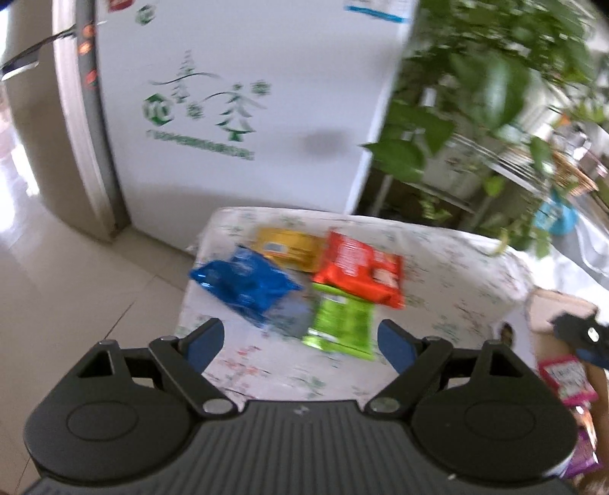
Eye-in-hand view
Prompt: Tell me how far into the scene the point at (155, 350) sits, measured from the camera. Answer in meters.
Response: 0.087

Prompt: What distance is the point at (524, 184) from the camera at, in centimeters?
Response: 29.7

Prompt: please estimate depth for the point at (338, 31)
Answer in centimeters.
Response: 23.1

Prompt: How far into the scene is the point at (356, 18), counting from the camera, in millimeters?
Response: 214

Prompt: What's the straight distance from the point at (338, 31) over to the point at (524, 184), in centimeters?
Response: 31.4

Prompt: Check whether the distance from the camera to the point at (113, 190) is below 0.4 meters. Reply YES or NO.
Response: NO

